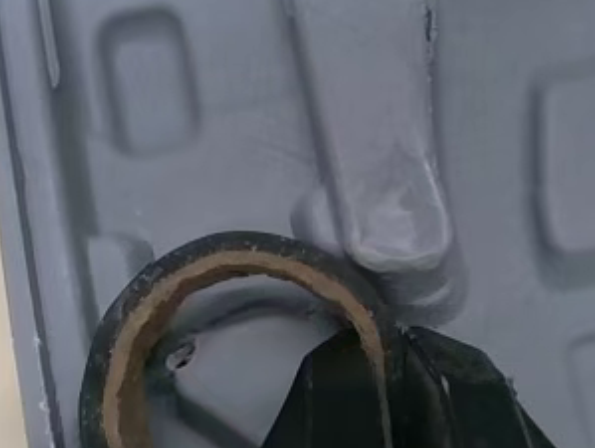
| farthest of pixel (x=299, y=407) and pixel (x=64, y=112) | pixel (x=64, y=112) |
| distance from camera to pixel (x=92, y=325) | 10 centimeters |
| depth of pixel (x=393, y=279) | 10 centimeters |
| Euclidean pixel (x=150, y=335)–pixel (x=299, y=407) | 3 centimeters |
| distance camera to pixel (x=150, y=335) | 10 centimeters |
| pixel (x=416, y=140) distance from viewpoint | 11 centimeters |
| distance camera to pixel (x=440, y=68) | 12 centimeters |
